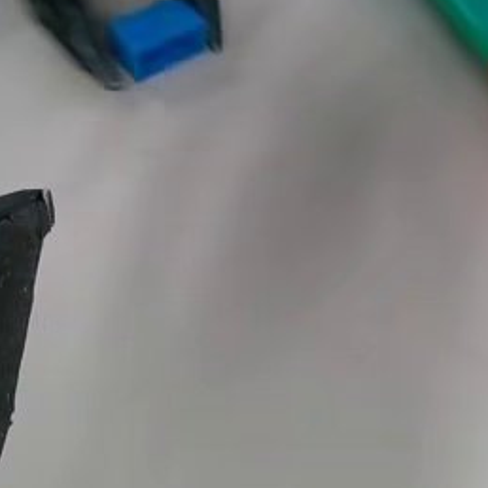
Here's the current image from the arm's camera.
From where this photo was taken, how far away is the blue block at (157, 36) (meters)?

It's about 0.262 meters away.

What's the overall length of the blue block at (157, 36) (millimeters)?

I'd guess 33 millimeters.

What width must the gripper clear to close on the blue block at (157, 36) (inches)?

Something like 0.9 inches.

